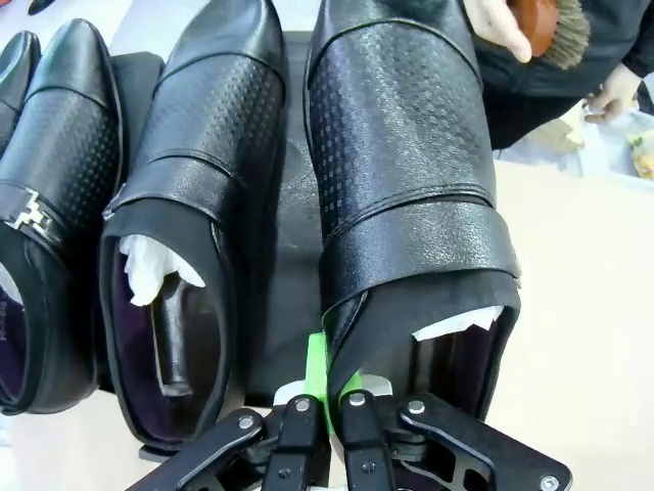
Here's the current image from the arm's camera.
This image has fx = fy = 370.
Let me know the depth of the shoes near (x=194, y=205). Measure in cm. 14.5 cm from the camera.
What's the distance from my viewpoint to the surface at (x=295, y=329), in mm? The depth is 232 mm.
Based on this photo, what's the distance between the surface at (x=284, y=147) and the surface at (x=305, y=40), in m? Straight line: 0.075 m.
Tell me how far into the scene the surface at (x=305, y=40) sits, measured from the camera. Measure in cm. The depth is 21.6 cm.
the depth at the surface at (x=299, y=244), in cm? Looks like 23.0 cm.
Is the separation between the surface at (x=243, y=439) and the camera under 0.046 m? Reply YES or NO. NO
